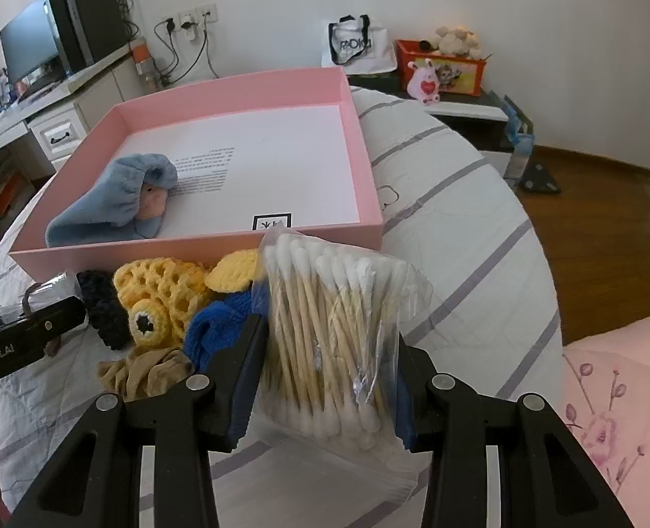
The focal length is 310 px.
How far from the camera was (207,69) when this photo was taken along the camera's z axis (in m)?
1.156

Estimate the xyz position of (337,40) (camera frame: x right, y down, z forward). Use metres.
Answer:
(0.054, -0.843, 0.961)

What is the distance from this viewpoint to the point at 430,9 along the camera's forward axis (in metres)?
0.915

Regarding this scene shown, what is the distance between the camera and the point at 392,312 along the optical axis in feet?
0.338

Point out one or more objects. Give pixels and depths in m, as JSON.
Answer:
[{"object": "cotton-swab bag", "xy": [337, 329], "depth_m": 0.101}]

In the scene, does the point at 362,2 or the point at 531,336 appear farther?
the point at 362,2

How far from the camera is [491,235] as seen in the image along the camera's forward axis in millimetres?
201

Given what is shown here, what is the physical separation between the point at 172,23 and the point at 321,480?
5.145 ft

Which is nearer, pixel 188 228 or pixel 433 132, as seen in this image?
pixel 188 228

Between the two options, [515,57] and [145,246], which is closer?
[145,246]

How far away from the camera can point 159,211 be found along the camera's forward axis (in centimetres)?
21.6

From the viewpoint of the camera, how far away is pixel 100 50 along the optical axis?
2.589ft

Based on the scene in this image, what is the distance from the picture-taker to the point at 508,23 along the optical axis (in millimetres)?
889

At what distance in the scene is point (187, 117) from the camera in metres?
0.324

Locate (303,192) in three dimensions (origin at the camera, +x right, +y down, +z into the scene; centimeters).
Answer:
(-1.6, -5.5, 23.4)

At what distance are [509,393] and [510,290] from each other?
68 millimetres

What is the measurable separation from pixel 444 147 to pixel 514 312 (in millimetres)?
173

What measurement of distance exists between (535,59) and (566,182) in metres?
0.707
